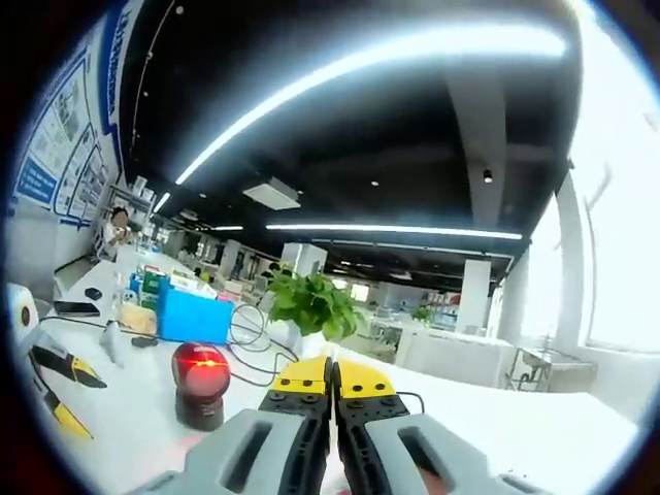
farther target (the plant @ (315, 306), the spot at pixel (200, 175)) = The spot at pixel (200, 175)
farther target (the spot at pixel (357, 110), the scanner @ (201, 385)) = The spot at pixel (357, 110)
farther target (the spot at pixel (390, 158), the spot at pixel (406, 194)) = The spot at pixel (406, 194)
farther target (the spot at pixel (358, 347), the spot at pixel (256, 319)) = The spot at pixel (358, 347)
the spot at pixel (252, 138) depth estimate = 9 feet
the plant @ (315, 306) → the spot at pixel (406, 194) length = 9 feet
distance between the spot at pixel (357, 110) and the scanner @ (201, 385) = 8 feet
